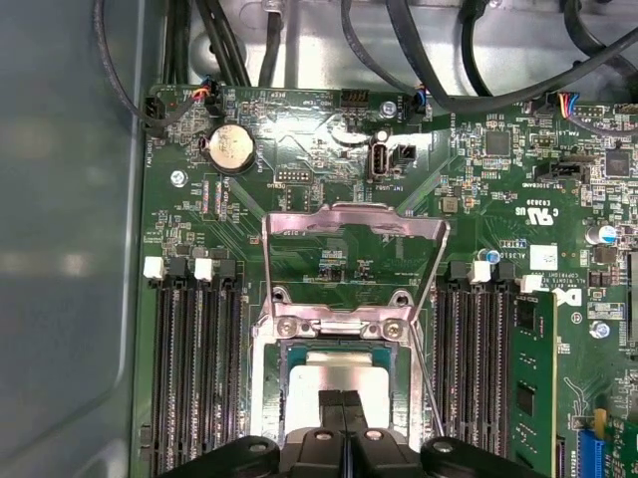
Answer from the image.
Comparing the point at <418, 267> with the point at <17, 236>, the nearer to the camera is the point at <17, 236>.
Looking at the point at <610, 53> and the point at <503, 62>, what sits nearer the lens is the point at <610, 53>.
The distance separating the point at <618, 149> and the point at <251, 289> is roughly 184 mm.
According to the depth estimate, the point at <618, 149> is 185 mm from the camera.
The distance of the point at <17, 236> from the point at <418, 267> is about 148 mm.
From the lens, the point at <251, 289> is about 177 mm away.
